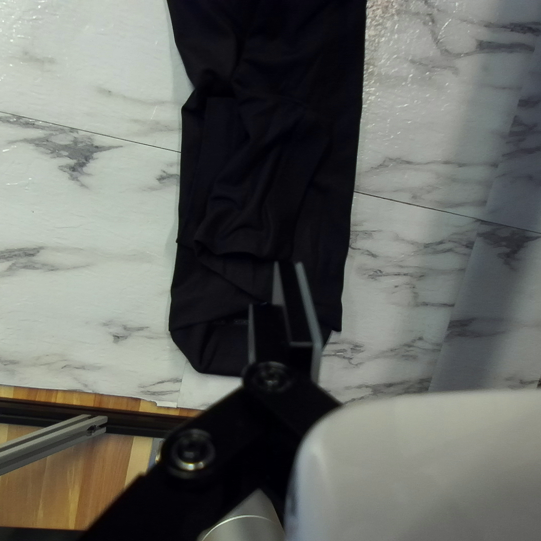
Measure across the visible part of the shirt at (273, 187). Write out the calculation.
Actual size ≈ 18.5 cm
Edges: (180, 187), (353, 187)
Size in the image = 353 - 180 = 173 px
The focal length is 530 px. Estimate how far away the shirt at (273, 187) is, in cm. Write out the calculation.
Depth = focal length · actual size / size in the image = 530 · 18.5 / 173 = 56.7 cm
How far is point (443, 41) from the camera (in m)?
0.556
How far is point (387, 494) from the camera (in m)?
0.067
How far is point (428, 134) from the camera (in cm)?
57.8
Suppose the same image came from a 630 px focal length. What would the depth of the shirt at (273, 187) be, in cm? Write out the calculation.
Depth = focal length · actual size / size in the image = 630 · 18.5 / 173 = 67.4 cm
